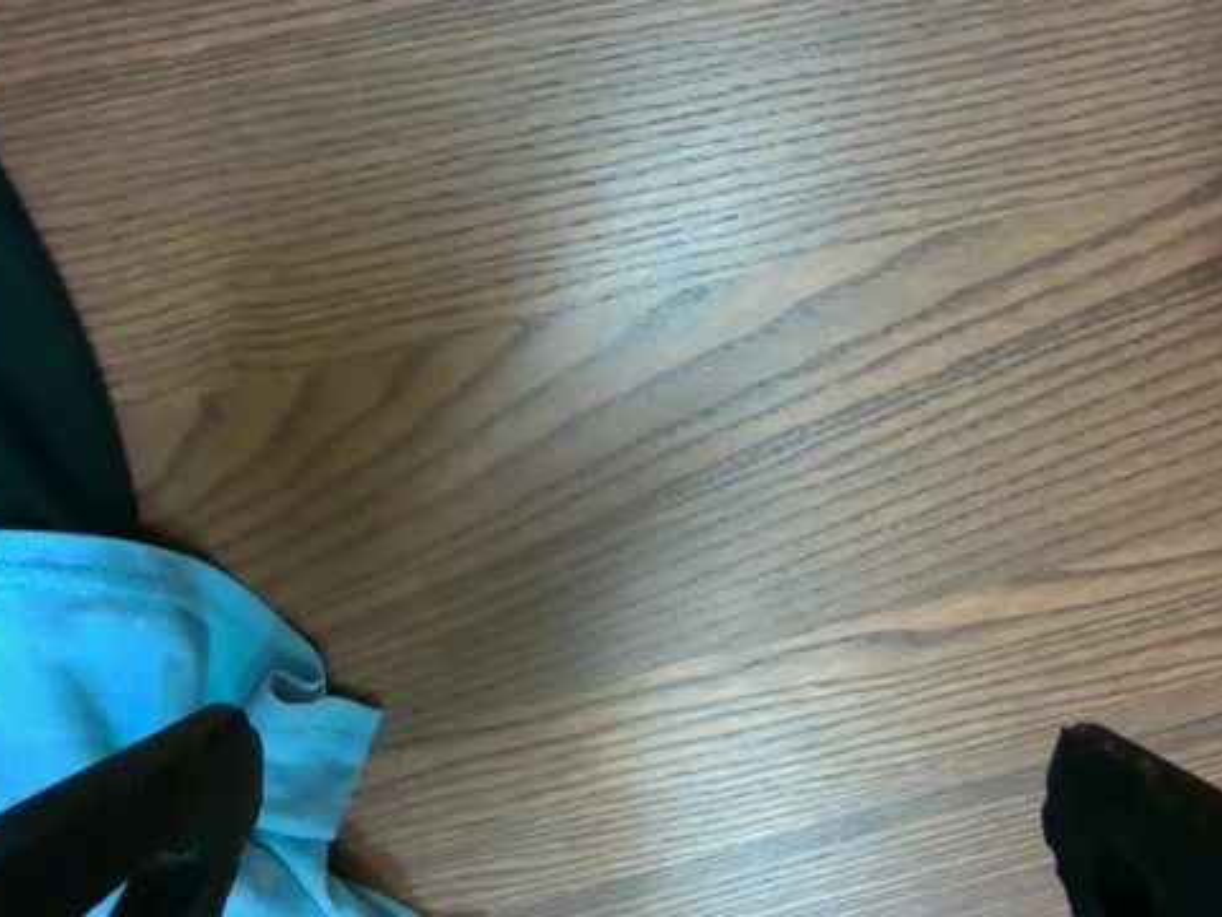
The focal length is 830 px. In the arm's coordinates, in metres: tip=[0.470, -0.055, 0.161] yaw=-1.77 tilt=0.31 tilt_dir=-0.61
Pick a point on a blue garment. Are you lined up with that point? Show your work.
Blue garment: pixel (36, 645)
Spot straight below the gripper: (589, 479)
Offset right in the picture: about -0.149 m
Offset up in the picture: about -0.037 m
Picture right, in the arm's axes = (cos(yaw), sin(yaw)) = (cos(-1.77), sin(-1.77)) = (-0.198, -0.980)
Picture up, in the arm's axes = (-sin(yaw), cos(yaw)) = (0.980, -0.198)
Move = offset right * picture right + offset up * picture up = -0.149 * (-0.198, -0.980) + (-0.037) * (0.980, -0.198) = (-0.007, 0.153) m
New position = tip + move = (0.470, -0.055) + (-0.007, 0.153) = (0.463, 0.098) m
Distance to move = sqrt((-0.007)^2 + 0.153^2) = 0.153 m
Lined up (within 0.02 m)? 0.153 >= 0.02, so no
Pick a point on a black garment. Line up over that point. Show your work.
Black garment: pixel (31, 467)
Spot straight below the gripper: (589, 479)
Offset right in the picture: about -0.152 m
Offset up in the picture: about 0.009 m
Picture right, in the arm's axes = (cos(yaw), sin(yaw)) = (cos(-1.77), sin(-1.77)) = (-0.198, -0.980)
Picture up, in the arm's axes = (-sin(yaw), cos(yaw)) = (0.980, -0.198)
Move = offset right * picture right + offset up * picture up = -0.152 * (-0.198, -0.980) + 0.009 * (0.980, -0.198) = (0.039, 0.147) m
New position = tip + move = (0.470, -0.055) + (0.039, 0.147) = (0.509, 0.092) m
Distance to move = sqrt(0.039^2 + 0.147^2) = 0.152 m
Lined up before the move (within 0.02 m)? 0.152 >= 0.02, so no
